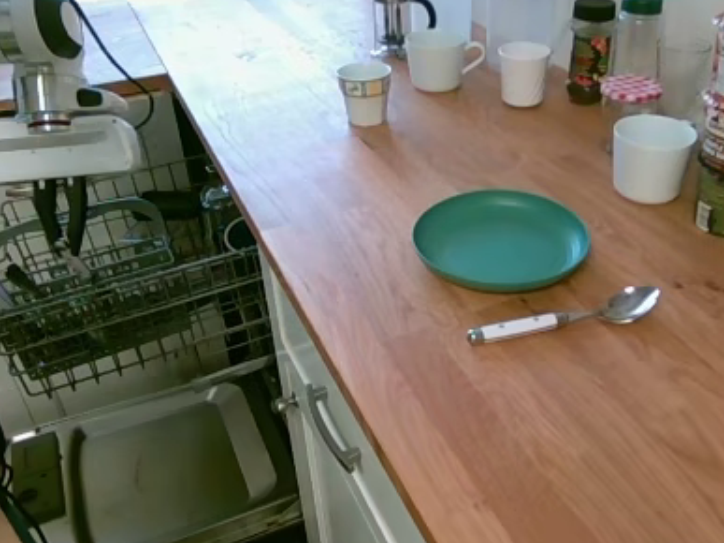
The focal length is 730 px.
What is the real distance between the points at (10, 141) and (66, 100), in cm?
9.5
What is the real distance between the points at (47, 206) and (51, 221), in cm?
2.0
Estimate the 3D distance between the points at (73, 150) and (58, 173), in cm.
3.4
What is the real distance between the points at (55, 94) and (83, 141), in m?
0.064
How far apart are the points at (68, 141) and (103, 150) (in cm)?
4.7
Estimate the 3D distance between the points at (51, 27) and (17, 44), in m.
0.041
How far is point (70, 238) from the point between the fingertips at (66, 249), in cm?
2.0
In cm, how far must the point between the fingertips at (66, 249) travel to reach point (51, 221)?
4.0
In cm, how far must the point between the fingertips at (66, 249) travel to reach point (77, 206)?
5.8
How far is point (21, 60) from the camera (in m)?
0.854
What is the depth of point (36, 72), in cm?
90.2
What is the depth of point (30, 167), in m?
0.922
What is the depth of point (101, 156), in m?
0.928
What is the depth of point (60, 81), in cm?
91.3
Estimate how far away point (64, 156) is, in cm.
92.5
